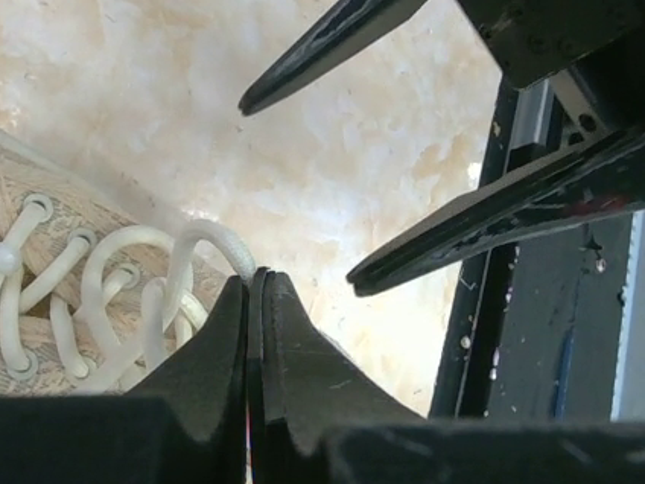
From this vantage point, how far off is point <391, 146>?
Roughly 35.2 centimeters from the viewpoint.
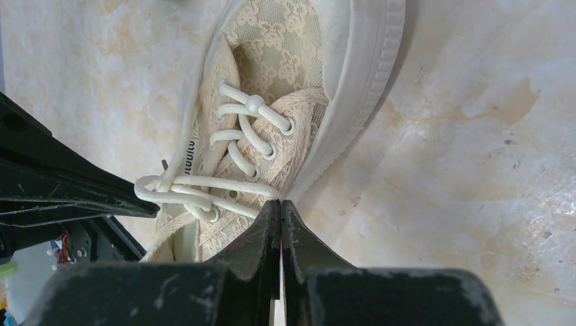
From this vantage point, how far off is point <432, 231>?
Roughly 16.1 centimeters from the viewpoint.
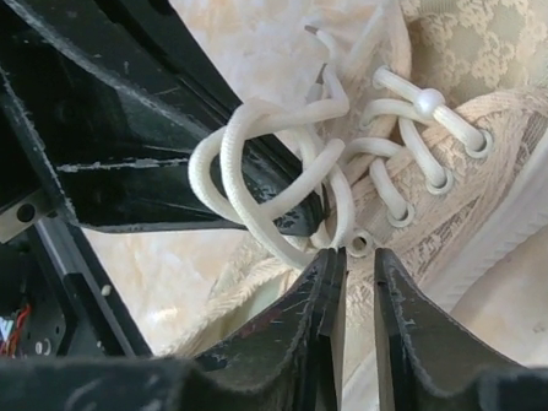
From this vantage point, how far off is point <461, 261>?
Roughly 16.1 centimeters from the viewpoint.
